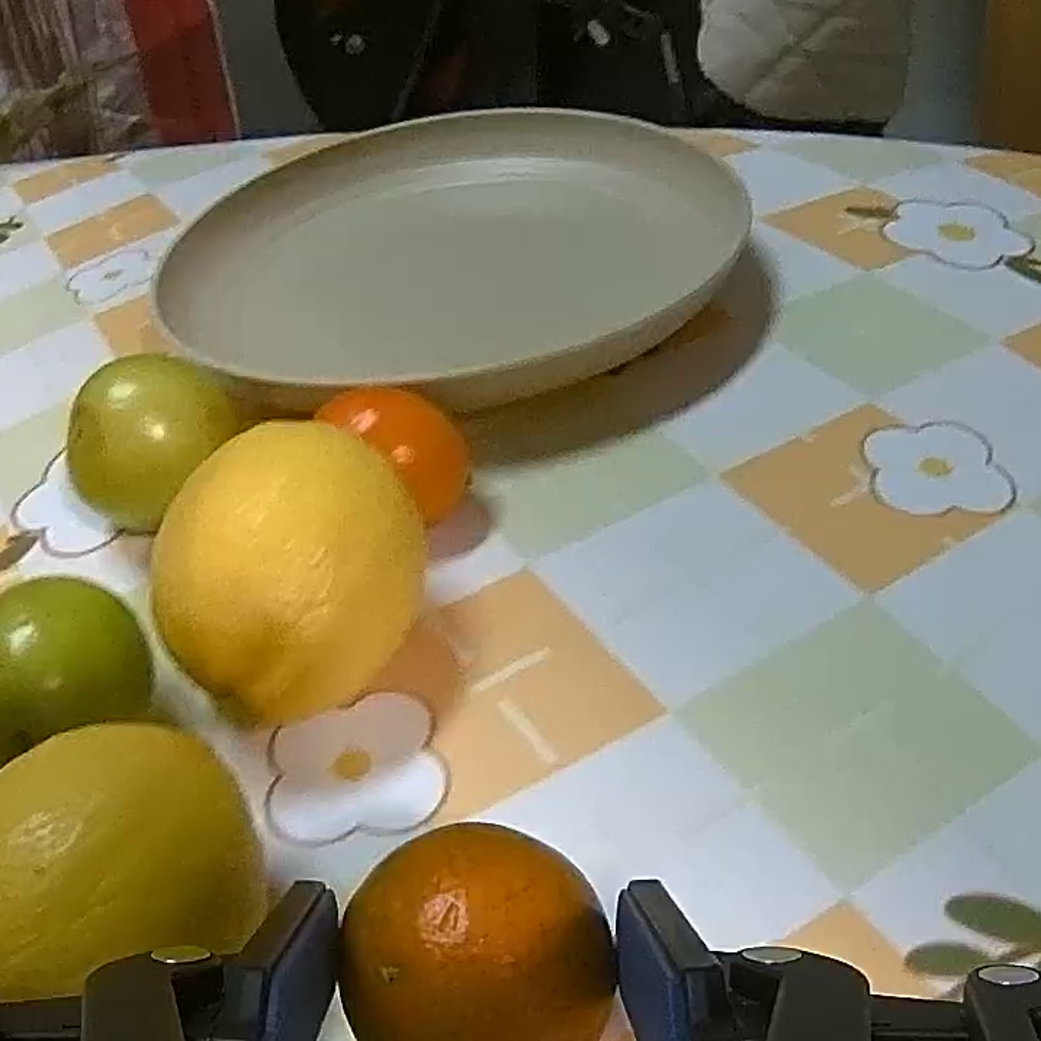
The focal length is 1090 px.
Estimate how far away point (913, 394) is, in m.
0.28
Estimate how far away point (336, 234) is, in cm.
37.5
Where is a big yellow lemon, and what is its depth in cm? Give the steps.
Location: (289, 569)
Endpoints: (190, 679), (393, 463)
Size in the image = sqrt((393 - 190)^2 + (679 - 463)^2) = 296 px
True size: about 6.0 cm
Depth = focal length * true size / size in the image = 1090 * 6.0 / 296 = 22.1 cm
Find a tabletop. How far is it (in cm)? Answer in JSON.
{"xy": [964, 656], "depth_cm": 21.9}
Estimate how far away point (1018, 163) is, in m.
0.38
